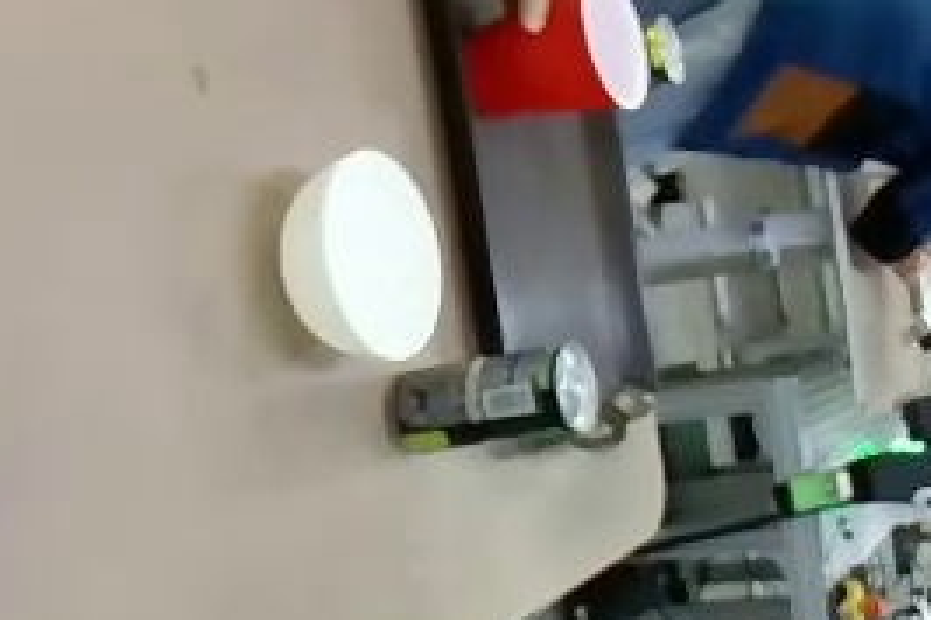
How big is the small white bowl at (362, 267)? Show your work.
Physical span ≈ 10.8 cm
Edges: (362, 152), (362, 355)
Apparent span = 355 − 152 = 203 px
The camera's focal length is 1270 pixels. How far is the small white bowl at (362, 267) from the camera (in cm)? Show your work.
Depth = focal length × physical span / apparent span = 1270 × 10.8 / 203 = 67.6 cm
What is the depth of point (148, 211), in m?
0.59
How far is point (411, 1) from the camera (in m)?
0.82
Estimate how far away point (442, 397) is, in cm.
73.1
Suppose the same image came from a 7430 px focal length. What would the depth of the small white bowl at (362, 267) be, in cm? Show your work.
Depth = focal length × physical span / apparent span = 7430 × 10.8 / 203 = 395.3 cm
